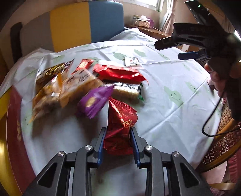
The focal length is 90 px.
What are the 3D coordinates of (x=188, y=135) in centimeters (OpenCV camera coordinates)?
(13.5, 5.9, 13.5)

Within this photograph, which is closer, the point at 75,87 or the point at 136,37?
the point at 75,87

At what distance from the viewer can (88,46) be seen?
31.4 cm

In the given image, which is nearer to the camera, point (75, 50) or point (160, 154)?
point (160, 154)

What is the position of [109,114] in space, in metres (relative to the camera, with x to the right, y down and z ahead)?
(-0.010, 0.012, 0.112)

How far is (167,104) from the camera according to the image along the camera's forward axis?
0.577 feet

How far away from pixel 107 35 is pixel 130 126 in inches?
37.81

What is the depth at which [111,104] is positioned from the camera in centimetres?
11.4

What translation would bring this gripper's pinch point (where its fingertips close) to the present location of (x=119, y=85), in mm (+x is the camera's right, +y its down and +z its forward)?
(2, -71, 38)

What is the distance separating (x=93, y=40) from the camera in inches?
28.15

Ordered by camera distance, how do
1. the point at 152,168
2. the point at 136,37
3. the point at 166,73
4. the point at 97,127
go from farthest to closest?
the point at 136,37 → the point at 166,73 → the point at 97,127 → the point at 152,168

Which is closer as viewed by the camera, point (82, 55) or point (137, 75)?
point (137, 75)

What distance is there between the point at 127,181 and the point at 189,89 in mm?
283

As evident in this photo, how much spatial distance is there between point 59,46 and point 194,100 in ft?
3.31

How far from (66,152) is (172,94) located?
0.794 feet

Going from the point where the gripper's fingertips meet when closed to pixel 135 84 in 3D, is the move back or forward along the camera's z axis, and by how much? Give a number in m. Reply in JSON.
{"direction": "forward", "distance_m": 0.042}

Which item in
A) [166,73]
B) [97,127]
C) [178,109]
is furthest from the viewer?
[166,73]

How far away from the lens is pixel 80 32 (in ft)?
1.98

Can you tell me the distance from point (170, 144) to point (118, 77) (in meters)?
0.15

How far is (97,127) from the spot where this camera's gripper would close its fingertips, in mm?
31

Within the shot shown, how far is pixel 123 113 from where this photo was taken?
0.11m

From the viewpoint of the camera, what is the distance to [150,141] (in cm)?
12.8

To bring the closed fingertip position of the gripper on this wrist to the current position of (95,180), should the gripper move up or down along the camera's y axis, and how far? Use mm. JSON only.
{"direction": "down", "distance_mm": 64}

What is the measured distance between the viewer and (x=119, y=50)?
31.2 centimetres

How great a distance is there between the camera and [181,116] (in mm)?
160

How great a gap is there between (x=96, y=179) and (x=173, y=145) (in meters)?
0.13

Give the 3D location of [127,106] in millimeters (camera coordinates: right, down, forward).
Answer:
(13, 1, 128)
